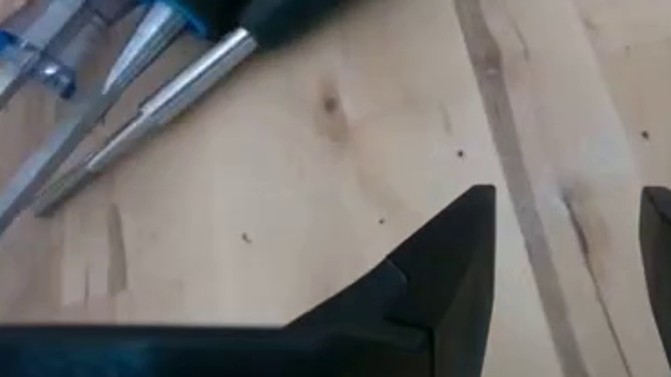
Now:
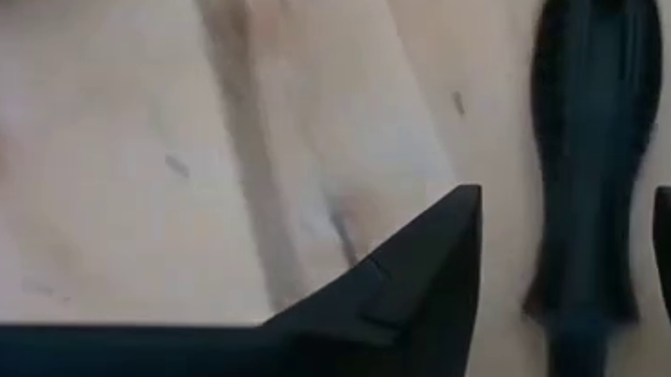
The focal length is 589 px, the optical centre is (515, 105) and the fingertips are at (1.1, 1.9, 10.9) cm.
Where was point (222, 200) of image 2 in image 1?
[490, 178]
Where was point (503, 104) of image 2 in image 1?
out of view
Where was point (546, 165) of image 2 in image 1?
out of view
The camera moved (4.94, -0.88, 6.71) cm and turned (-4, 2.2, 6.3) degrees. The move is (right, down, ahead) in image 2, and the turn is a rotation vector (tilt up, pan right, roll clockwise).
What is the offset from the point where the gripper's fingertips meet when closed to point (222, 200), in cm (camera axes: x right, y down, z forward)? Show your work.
In image 1: (490, 178)
Lens distortion: small
With the camera's turn undone = (490, 178) rotated by (4, -2.2, -6.3) degrees = (473, 140)
Parallax in x = 473 - 222 = 251 px
Pixels from centre = 473 - 515 = -42 px
Depth = (focal length * move right - pixels from centre * move ahead) / parallax = (589 * 4.94 - (-42) * 6.71) / 251 = (2909.66 - (-281.82)) / 251 = 3191.48 / 251 = 12.7 cm
Right of the camera = (x - centre x) * depth / focal length = (222 - 515) * 12.7 / 589 = -6.3 cm
Down from the camera = (y - centre y) * depth / focal length = (200 - 105) * 12.7 / 589 = 2.0 cm
Offset = (right, down, depth) - fingertips = (-6.3, 2.0, 12.7) - (1.1, 1.9, 10.9) = (-7.4, 0.1, 1.8) cm
Between the fingers? no
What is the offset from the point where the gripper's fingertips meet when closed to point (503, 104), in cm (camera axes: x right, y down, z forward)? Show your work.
In image 1: out of view, so can't triangulate
Depth ~ 13.7 cm
Right of the camera = (x - centre x) * depth / focal length = (503 - 515) * 13.7 / 589 = -0.3 cm
Down from the camera = (y - centre y) * depth / focal length = (104 - 105) * 13.7 / 589 = 0.0 cm
Offset = (right, down, depth) - fingertips = (-0.3, 0.0, 13.7) - (1.1, 1.9, 10.9) = (-1.4, -1.9, 2.8) cm
Between the fingers? no
